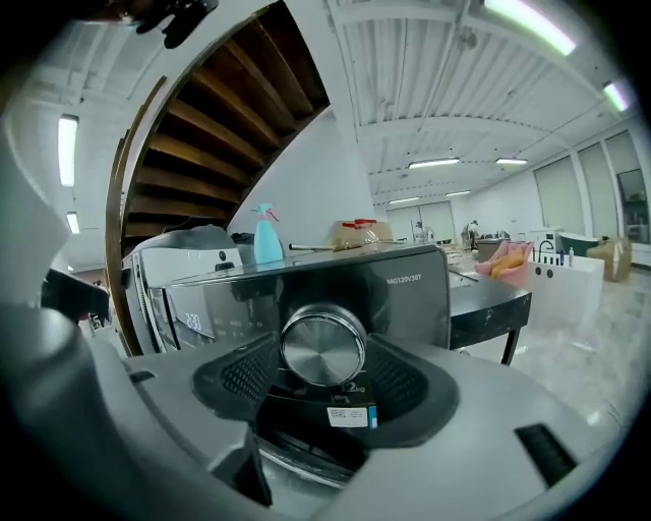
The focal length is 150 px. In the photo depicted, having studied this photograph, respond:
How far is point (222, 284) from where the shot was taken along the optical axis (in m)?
0.13

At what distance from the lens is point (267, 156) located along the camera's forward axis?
1.57 m

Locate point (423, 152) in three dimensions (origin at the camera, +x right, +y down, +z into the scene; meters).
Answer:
(2.244, -2.443, 2.770)

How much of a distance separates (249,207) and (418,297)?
2052mm

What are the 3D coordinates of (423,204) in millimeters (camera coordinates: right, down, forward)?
(3248, -1795, 4470)

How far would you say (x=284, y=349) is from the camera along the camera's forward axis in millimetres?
94

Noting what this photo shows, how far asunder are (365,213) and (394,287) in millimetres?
1920

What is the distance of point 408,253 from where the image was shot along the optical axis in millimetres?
101

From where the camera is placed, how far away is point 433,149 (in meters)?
2.60

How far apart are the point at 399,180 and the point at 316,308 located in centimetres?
534.8

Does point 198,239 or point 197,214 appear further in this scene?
point 197,214

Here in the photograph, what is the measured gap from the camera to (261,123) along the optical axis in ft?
3.81

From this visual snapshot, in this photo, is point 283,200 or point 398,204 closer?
point 283,200

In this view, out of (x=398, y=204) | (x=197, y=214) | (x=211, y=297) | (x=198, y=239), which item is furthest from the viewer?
(x=398, y=204)

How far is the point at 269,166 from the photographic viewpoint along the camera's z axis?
5.250 feet

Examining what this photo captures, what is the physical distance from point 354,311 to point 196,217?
6.597 ft

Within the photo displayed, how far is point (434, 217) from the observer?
444.8 cm

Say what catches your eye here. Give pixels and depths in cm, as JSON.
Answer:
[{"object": "dial", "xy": [322, 346], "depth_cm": 8.8}]
